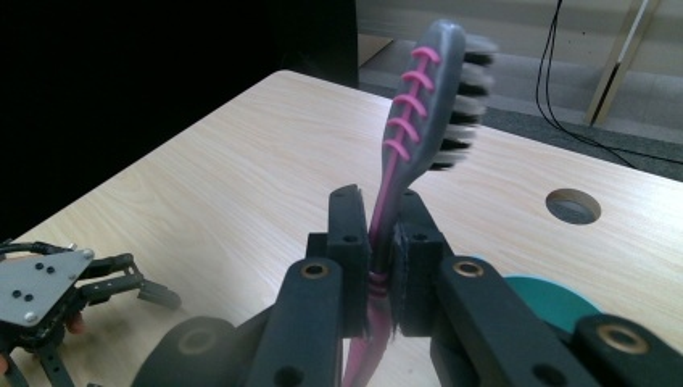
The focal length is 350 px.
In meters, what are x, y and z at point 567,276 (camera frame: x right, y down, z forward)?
(0.204, 0.075, 0.312)

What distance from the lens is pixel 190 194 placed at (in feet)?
1.565

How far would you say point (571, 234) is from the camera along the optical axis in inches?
13.35

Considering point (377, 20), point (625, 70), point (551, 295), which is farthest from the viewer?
point (377, 20)

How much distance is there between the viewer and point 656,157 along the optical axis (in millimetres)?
1233

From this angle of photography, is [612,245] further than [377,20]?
No

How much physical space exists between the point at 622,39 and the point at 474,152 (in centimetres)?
111.3

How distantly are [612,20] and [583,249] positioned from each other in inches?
46.74

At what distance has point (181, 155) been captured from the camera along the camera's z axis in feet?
1.793

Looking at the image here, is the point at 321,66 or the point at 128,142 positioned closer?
the point at 128,142

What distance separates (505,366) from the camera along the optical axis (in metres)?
0.048

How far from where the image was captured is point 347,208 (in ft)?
0.306

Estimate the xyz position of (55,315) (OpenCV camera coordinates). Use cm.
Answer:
(-22.8, 9.8, 27.8)

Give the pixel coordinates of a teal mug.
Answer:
(535, 299)

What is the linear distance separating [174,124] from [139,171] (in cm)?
72.9

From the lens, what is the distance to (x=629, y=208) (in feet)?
1.144

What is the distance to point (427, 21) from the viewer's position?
4.888 feet

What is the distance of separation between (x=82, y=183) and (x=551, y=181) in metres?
1.187
